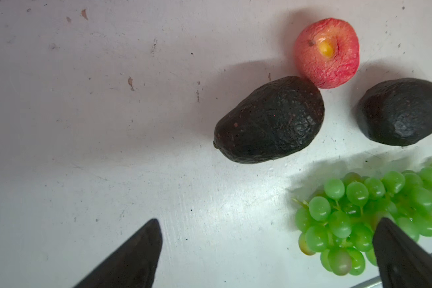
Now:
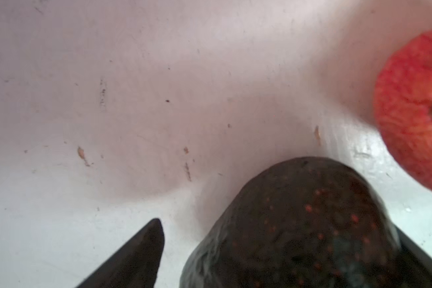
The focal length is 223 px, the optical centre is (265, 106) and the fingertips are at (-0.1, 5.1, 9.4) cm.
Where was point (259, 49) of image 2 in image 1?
[242, 33]
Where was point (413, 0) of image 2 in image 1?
[307, 20]
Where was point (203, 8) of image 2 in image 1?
[217, 11]
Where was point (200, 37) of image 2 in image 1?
[214, 24]
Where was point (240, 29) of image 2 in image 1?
[234, 23]
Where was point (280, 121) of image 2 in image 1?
[251, 69]
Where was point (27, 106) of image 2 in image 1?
[101, 49]
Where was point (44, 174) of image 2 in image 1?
[100, 94]
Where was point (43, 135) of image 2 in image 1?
[107, 68]
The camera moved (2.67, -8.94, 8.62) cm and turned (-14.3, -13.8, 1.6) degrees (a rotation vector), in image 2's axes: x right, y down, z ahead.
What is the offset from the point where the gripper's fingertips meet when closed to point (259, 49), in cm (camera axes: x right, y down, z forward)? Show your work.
Same point in image 1: (242, 33)
Lens distortion: small, but non-square pixels can throw off triangulation
Estimated depth: about 9.6 cm
Right of the camera: about -0.3 cm
Down from the camera: about -2.3 cm
Offset = (right, down, depth) - fingertips = (-0.3, -2.3, 9.6) - (-0.1, 5.1, 9.4) = (-0.2, -7.4, 0.2) cm
Is that point where the fingertips would close? no
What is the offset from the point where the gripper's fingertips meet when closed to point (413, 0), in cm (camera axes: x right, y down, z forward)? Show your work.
Same point in image 1: (307, 20)
Lens distortion: small, but non-square pixels can throw off triangulation
Estimated depth: about 8.6 cm
Right of the camera: about 5.7 cm
Down from the camera: about -3.9 cm
Offset = (right, down, depth) - fingertips = (5.7, -3.9, 8.6) - (-0.1, 5.1, 9.4) = (5.8, -9.0, -0.8) cm
Is that point where the fingertips would close? no
